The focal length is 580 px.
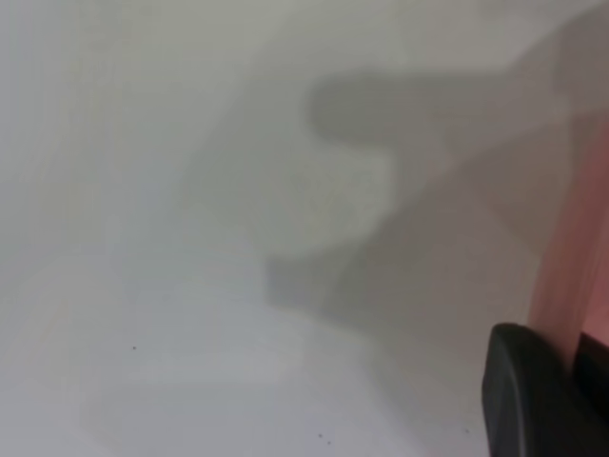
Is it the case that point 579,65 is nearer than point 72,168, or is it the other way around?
point 579,65

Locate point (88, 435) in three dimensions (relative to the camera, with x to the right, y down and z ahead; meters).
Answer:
(-0.114, 0.103, 0.303)

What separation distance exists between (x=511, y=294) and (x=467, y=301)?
0.061ft

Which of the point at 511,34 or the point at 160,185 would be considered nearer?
the point at 511,34

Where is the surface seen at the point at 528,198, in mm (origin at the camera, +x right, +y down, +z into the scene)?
(92, -16, 247)

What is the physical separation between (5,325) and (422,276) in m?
0.210

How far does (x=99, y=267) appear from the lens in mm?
284

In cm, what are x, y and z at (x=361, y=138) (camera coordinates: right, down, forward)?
(2.2, -4.2, 25.3)

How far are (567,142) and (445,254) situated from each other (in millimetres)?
67

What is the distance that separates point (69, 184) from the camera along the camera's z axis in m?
0.278

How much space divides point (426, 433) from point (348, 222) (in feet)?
0.351

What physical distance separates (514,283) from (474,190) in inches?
1.74

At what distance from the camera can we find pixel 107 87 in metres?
0.266

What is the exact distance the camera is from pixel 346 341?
273 mm

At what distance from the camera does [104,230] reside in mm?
280

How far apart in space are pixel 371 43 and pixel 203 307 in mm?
143

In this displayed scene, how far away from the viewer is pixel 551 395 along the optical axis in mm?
97

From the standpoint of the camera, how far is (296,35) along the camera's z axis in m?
0.249

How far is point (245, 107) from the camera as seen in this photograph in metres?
0.258

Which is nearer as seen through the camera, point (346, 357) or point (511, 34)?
point (511, 34)

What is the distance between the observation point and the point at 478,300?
25.9 centimetres
